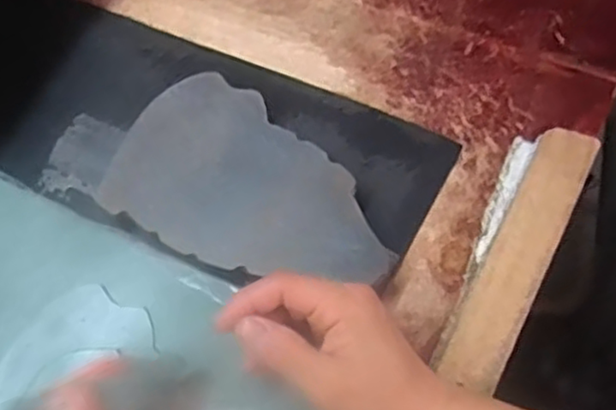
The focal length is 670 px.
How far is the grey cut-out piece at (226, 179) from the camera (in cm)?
42.7
